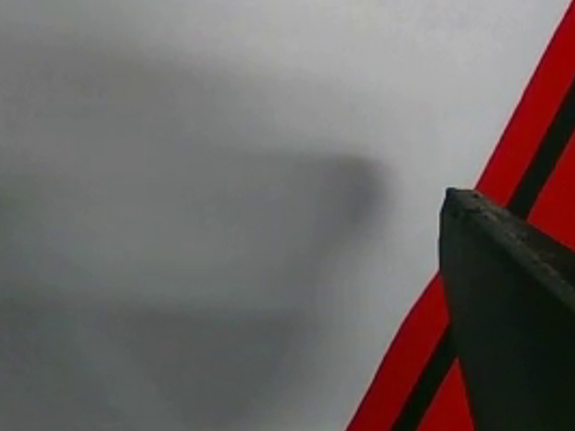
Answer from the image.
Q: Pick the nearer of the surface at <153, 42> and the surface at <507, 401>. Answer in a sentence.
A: That would be the surface at <507, 401>.
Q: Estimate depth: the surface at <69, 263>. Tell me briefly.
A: Around 16.1 cm.
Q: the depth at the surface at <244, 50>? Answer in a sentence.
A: It's about 15.6 cm away.
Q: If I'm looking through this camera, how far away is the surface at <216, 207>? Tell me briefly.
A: Maybe 16.6 cm.
